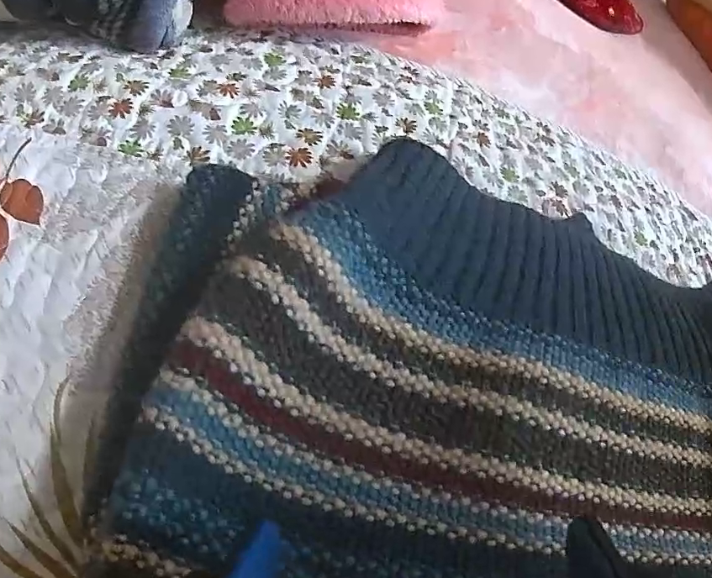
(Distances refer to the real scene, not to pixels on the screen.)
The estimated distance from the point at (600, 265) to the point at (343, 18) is 21.2 cm.
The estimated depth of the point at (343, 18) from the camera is 29.2 cm.
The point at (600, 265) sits 25.1 cm from the camera.
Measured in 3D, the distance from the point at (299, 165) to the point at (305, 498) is 16.4 cm.
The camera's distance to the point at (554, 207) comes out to 29.1 cm.
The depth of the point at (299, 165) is 25.3 cm.
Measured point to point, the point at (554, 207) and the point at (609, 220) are 4.7 cm apart.
